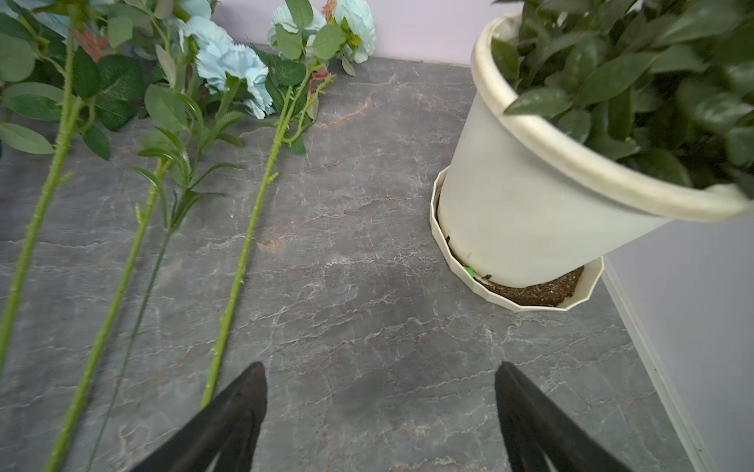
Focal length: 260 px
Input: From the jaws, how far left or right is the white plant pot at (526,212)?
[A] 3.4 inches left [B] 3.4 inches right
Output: B
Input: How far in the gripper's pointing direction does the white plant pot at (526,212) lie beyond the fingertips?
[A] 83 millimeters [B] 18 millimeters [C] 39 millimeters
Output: A
